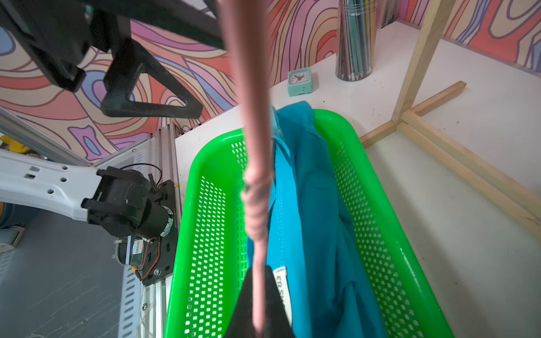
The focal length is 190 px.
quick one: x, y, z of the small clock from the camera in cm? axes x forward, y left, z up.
[48.4, -9.8, 21.7]
